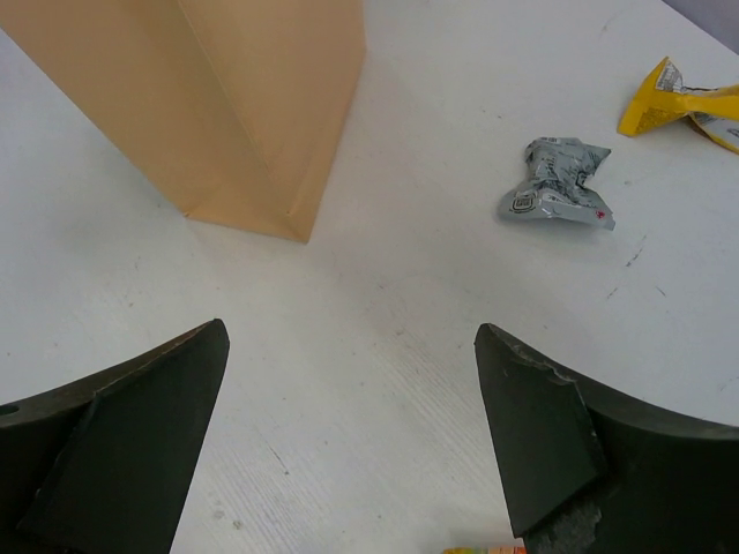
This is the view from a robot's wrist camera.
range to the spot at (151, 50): 19.7 centimetres.
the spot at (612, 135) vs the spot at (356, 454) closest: The spot at (356, 454).
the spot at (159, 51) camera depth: 19.6 centimetres.
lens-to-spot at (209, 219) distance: 37.8 centimetres.
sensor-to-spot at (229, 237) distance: 38.2 centimetres.
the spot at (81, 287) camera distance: 37.3 centimetres.
